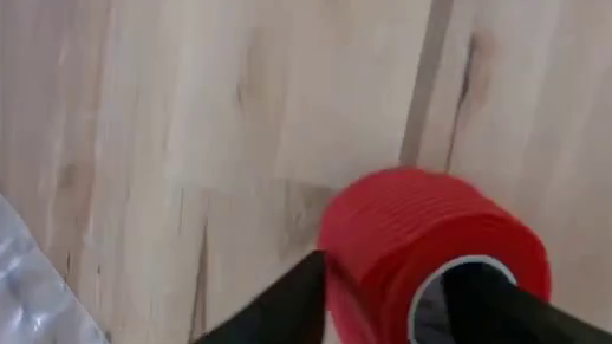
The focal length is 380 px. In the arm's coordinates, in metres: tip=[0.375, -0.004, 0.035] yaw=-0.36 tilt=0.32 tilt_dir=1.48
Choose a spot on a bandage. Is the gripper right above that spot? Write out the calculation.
Bandage: at (428, 244)
Spot straight below the gripper: (389, 268)
Error right in the picture ~ 0.009 m
Error up in the picture ~ 0.011 m
Picture right, in the arm's axes = (cos(yaw), sin(yaw)) = (cos(-0.36), sin(-0.36)) = (0.936, -0.352)
Picture up, in the arm's axes = (-sin(yaw), cos(yaw)) = (0.352, 0.936)
Move = error right * picture right + error up * picture up = 0.009 * (0.936, -0.352) + 0.011 * (0.352, 0.936) = (0.012, 0.007) m
New position = tip + move = (0.375, -0.004) + (0.012, 0.007) = (0.387, 0.003) m
Length of the move = sqrt(0.012**2 + 0.007**2) = 0.014 m
Lined up (within 0.02 m)? 0.014 < 0.02, so yes
